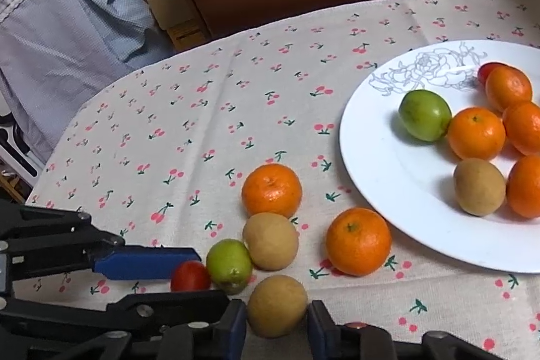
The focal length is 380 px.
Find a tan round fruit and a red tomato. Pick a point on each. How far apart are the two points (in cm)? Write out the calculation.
Tan round fruit: at (270, 237), depth ≈ 18.2 cm
Red tomato: at (192, 276), depth ≈ 18.9 cm
Offset in the image plane ≈ 4.5 cm
Depth offset = 18.9 - 18.2 = 0.7 cm
Straight-line distance = sqrt(offset in the image plane^2 + depth offset^2) = sqrt(4.5^2 + 0.7^2) = 4.6 cm
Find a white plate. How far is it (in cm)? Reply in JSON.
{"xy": [404, 176], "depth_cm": 19.2}
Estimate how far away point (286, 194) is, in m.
0.20
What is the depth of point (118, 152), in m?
0.33
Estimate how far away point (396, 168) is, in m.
0.20
